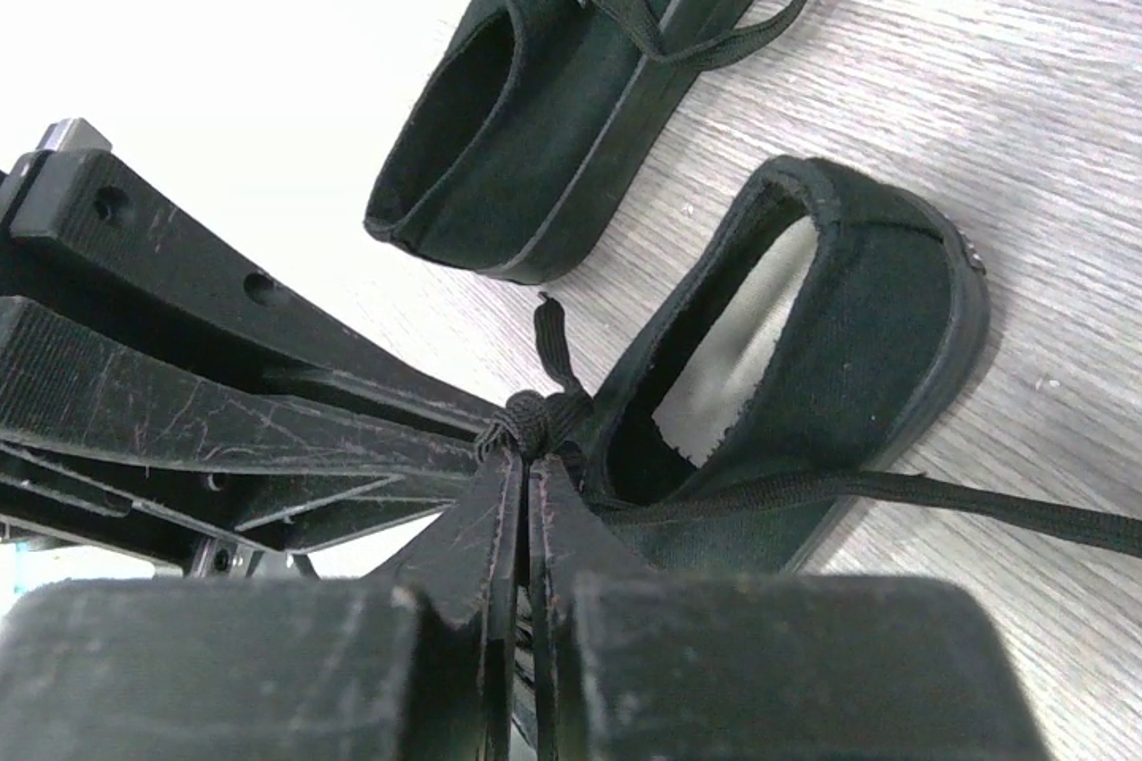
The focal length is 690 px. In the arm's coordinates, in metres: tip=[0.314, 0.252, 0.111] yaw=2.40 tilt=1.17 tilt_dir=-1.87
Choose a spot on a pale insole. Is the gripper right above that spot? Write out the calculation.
Pale insole: at (697, 413)
Spot straight below the gripper: (695, 458)
Offset right in the image ≈ -0.003 m
Offset up in the image ≈ 0.014 m
Image right, in the arm's axes = (cos(yaw), sin(yaw)) = (cos(2.40), sin(2.40)) = (-0.737, 0.675)
Image up, in the arm's axes = (-sin(yaw), cos(yaw)) = (-0.675, -0.737)
Move = offset right × image right + offset up × image up = -0.003 × (-0.737, 0.675) + 0.014 × (-0.675, -0.737) = (-0.007, -0.012) m
Goal = tip + move = (0.314, 0.252) + (-0.007, -0.012) = (0.307, 0.240) m
Length of the move = √((-0.007)² + (-0.012)²) = 0.014 m
Lined up (within 0.02 m)? 0.014 < 0.02, so yes
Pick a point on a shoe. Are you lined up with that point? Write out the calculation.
Shoe: at (562, 80)
Spot straight below the gripper: (695, 458)
Offset right in the image ≈ -0.037 m
Offset up in the image ≈ 0.123 m
Image right, in the arm's axes = (cos(yaw), sin(yaw)) = (cos(2.40), sin(2.40)) = (-0.737, 0.675)
Image up, in the arm's axes = (-sin(yaw), cos(yaw)) = (-0.675, -0.737)
Move = offset right × image right + offset up × image up = -0.037 × (-0.737, 0.675) + 0.123 × (-0.675, -0.737) = (-0.056, -0.116) m
Goal = tip + move = (0.314, 0.252) + (-0.056, -0.116) = (0.258, 0.136) m
Length of the move = √((-0.056)² + (-0.116)²) = 0.129 m
Lined up (within 0.02 m)? 0.129 ≥ 0.02, so no
